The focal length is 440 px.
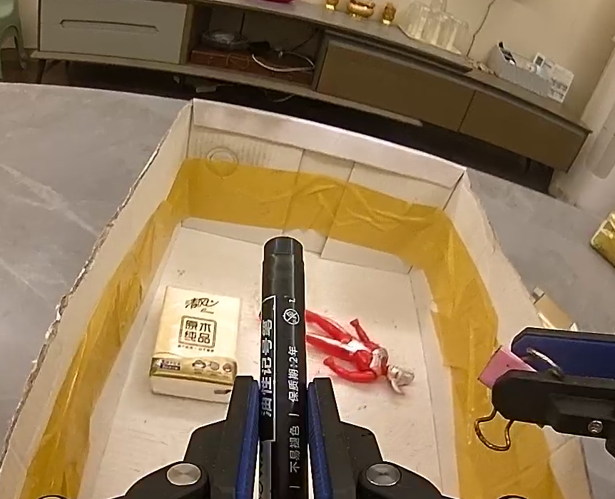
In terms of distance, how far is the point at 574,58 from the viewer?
1.673 m

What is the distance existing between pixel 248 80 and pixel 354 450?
1.569m

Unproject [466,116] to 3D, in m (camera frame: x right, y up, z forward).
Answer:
(0.613, 0.513, 1.552)

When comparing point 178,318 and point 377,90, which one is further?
point 377,90

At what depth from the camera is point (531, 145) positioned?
160.8 cm

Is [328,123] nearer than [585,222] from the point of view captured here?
No

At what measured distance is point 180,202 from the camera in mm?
343

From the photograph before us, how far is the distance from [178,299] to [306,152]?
0.146m

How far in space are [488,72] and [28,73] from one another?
6.461 ft

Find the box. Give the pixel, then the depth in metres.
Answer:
(110, 249), 0.189 metres

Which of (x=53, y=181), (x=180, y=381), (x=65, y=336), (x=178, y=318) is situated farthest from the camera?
(x=53, y=181)

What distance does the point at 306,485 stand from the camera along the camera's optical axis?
104 mm

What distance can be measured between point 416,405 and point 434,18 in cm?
162.2

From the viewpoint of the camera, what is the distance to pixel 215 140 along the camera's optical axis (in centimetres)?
32.4

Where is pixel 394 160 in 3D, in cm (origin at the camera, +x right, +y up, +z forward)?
(6.8, 6.9, 33.2)

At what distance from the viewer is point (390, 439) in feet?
0.890

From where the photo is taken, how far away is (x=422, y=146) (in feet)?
5.704

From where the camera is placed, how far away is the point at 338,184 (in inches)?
13.70
